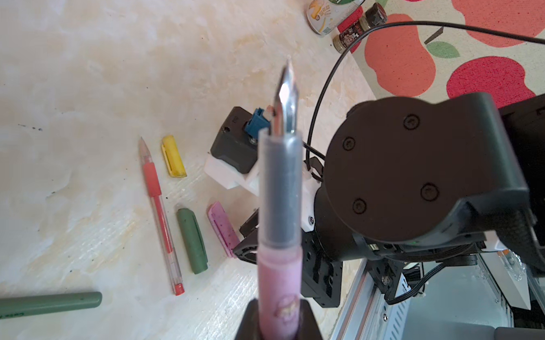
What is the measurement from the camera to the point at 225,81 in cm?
35.2

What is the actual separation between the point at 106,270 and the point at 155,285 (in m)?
0.041

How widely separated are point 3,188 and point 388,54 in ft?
2.295

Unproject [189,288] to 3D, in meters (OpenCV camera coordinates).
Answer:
(-0.076, 0.101, 0.258)

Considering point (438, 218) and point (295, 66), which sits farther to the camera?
point (295, 66)

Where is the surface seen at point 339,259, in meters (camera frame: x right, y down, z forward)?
(0.051, 0.063, 0.208)

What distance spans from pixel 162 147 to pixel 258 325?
0.751 ft

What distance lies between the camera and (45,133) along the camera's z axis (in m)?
0.218

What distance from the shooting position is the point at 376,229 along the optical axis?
109 millimetres

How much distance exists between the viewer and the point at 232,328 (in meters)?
0.274

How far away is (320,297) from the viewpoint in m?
0.202

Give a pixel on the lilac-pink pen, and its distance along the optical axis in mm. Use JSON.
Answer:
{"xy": [278, 238], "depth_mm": 65}

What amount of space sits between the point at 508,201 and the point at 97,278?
0.843 ft

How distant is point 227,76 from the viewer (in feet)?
1.171

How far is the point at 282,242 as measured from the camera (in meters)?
0.066

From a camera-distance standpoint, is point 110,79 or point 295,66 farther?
point 295,66

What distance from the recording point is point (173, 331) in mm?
241

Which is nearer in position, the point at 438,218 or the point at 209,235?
the point at 438,218
